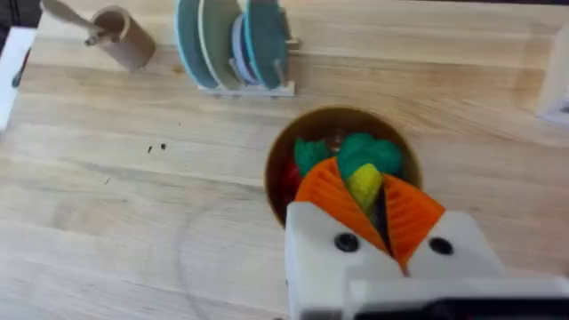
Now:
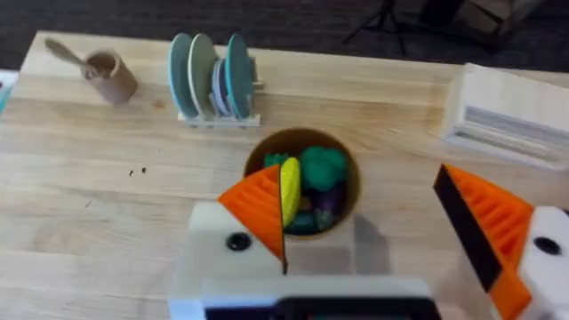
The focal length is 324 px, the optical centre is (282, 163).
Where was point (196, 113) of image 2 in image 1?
[215, 83]
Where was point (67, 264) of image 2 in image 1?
[87, 245]
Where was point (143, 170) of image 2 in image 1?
[162, 146]
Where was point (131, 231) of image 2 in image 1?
[149, 215]
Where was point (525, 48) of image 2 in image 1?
out of view
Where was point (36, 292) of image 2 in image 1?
[60, 272]
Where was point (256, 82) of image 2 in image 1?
[289, 40]
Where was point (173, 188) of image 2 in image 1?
[194, 169]
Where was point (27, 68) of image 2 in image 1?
[41, 31]
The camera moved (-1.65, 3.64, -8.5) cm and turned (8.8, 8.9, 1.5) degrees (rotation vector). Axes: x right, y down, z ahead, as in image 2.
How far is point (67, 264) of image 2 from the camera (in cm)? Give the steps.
Same point in image 1: (87, 245)
Lens distortion: small
Corrected for the turn = (87, 245) rotated by (-8.8, -8.9, -1.5) degrees = (-1, 321)
Shift in x = -1 − 67 = -68 px
Pixels from centre = -1 − 282 = -283 px
Depth = (focal length × move right − pixels from centre × move ahead) ÷ shift = (324 × (-1.65) − (-283) × (-8.5)) ÷ (-68) = (-534.6 − 2405.5) ÷ (-68) = -2940.1 ÷ (-68) = 43.2 cm
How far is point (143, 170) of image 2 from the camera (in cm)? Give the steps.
Same point in image 1: (162, 146)
Lens distortion: small
Corrected for the turn = (162, 146) rotated by (-8.8, -8.9, -1.5) degrees = (100, 201)
Shift in x = 100 − 143 = -43 px
Pixels from centre = 100 − 282 = -182 px
Depth = (focal length × move right − pixels from centre × move ahead) ÷ shift = (324 × (-1.65) − (-182) × (-8.5)) ÷ (-43) = (-534.6 − 1547) ÷ (-43) = -2081.6 ÷ (-43) = 48.4 cm
